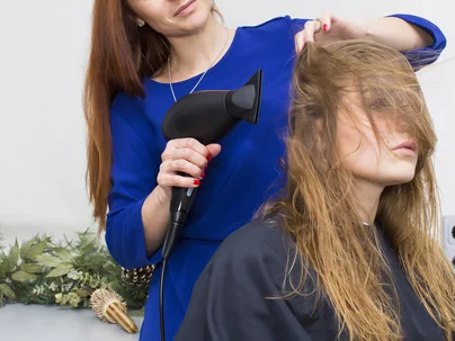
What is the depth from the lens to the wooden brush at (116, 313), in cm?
195.3
